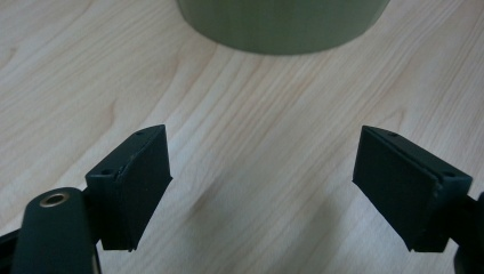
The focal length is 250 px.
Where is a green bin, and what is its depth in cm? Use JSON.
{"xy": [282, 25], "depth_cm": 14.0}
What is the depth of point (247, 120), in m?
0.138
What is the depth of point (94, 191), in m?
0.064
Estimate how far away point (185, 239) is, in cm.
11.1
